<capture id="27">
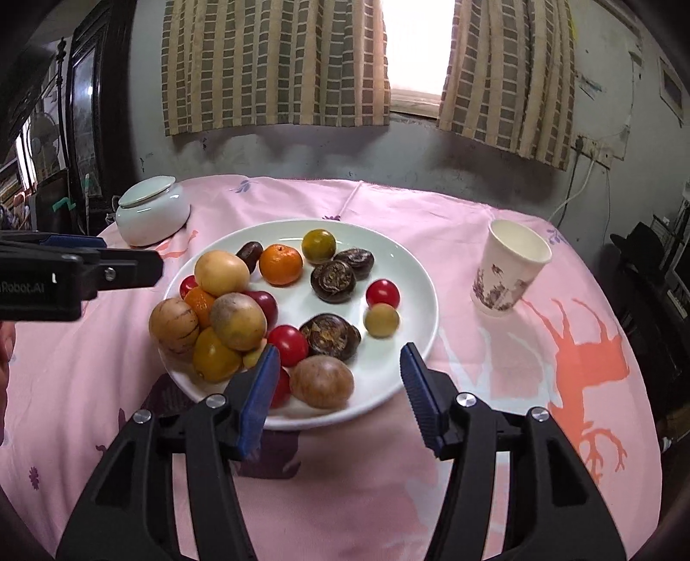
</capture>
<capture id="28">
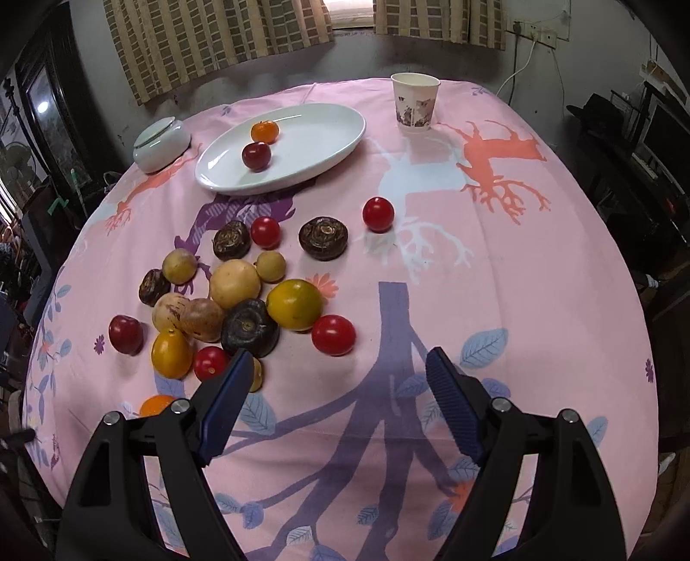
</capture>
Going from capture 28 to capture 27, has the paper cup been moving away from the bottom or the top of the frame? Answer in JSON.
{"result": "the top"}

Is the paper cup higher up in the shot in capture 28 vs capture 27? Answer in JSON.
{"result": "yes"}

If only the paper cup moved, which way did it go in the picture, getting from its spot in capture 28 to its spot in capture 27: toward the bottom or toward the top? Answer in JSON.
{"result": "toward the bottom"}

